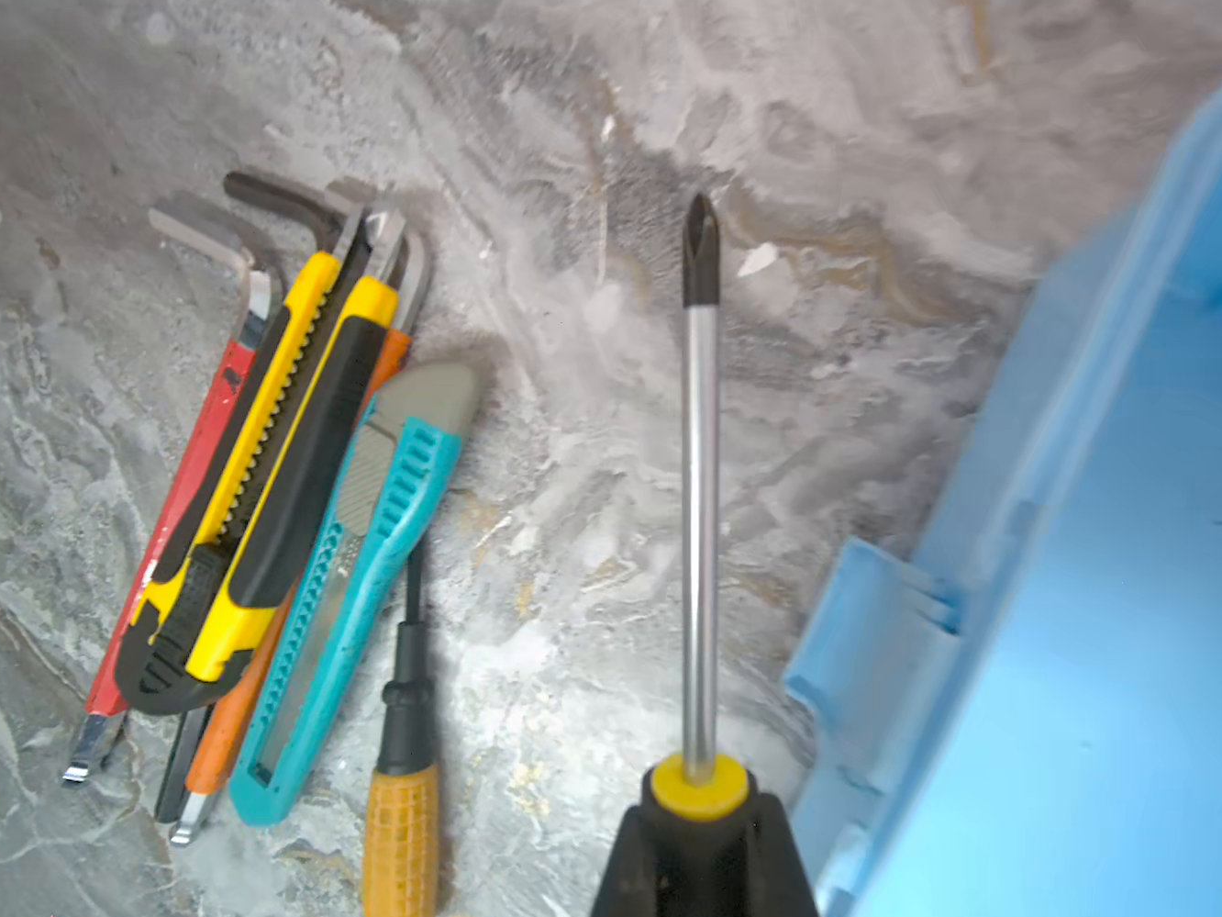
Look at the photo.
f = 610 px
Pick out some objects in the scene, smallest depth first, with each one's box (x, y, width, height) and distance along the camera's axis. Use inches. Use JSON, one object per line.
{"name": "yellow utility knife", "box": [117, 207, 288, 508], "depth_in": 7.2}
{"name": "teal utility knife", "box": [228, 363, 253, 463], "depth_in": 7.3}

